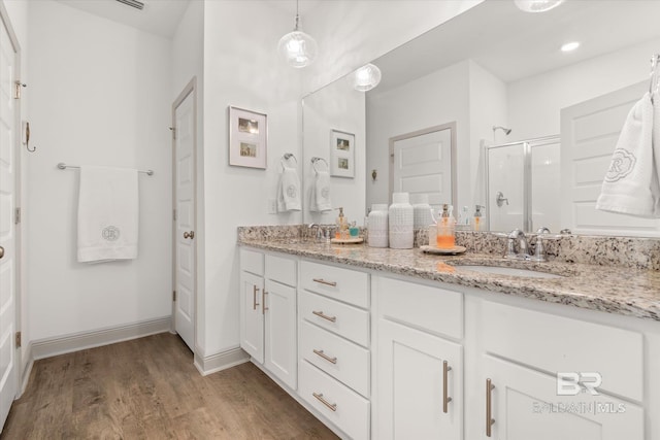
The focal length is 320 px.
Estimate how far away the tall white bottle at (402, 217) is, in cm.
167.2
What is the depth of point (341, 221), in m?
2.135
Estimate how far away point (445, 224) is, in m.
1.464
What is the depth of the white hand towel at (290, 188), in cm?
241.2
